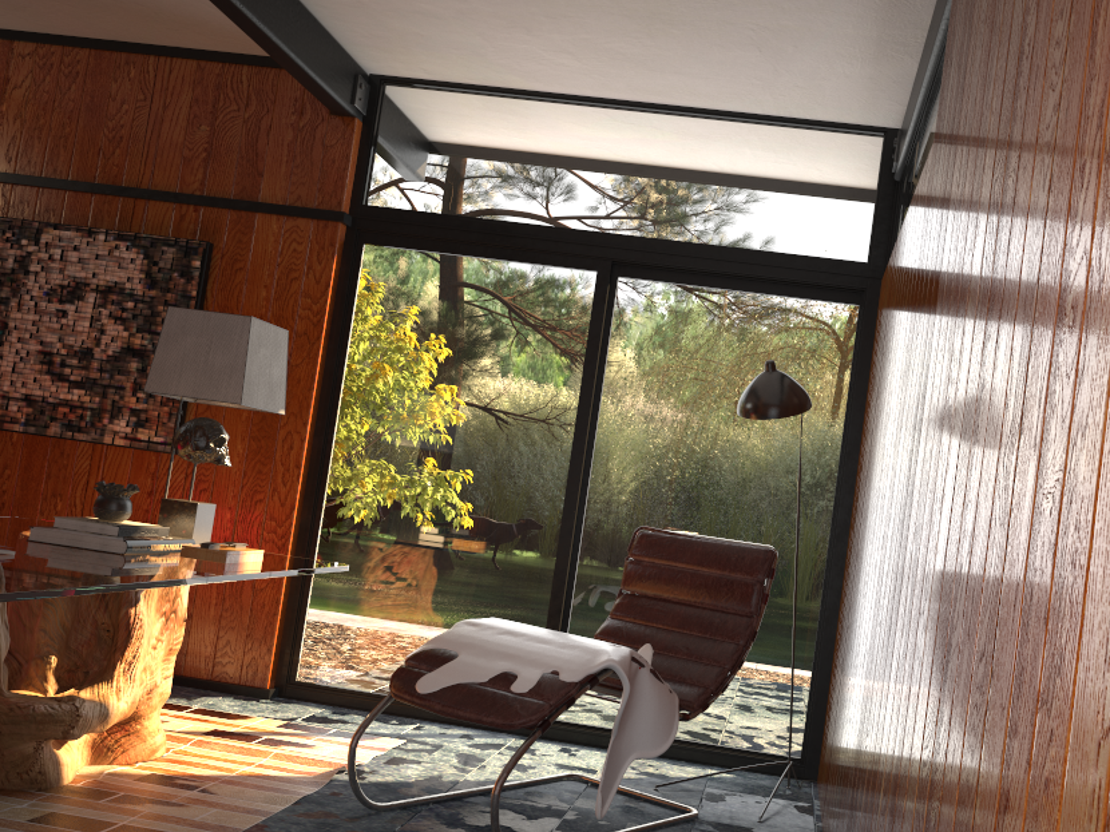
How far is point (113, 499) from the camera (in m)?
3.32
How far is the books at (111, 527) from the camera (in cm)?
336.5
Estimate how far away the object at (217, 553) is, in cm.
344.1
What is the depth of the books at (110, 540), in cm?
335.8
